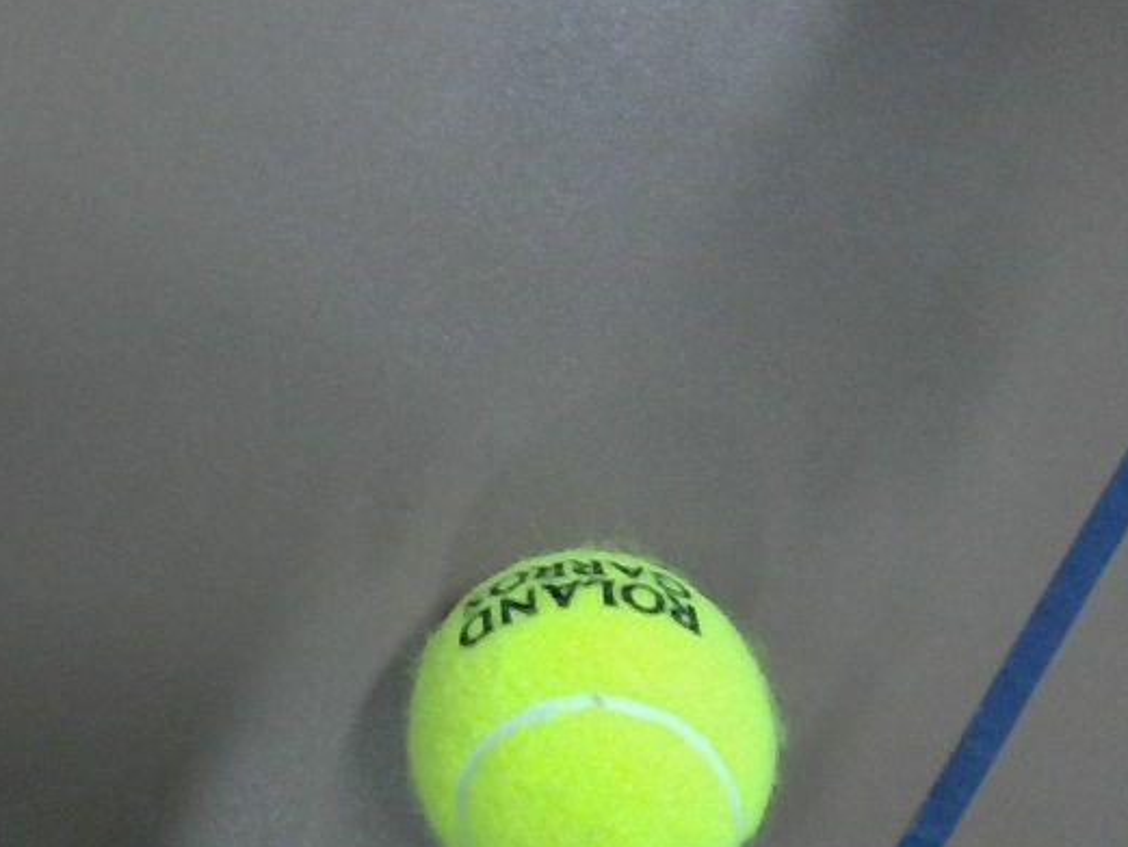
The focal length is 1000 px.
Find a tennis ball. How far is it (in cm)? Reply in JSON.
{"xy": [594, 724], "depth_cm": 16.5}
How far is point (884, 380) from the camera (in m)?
0.229
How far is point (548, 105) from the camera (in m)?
0.222
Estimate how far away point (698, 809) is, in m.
0.163
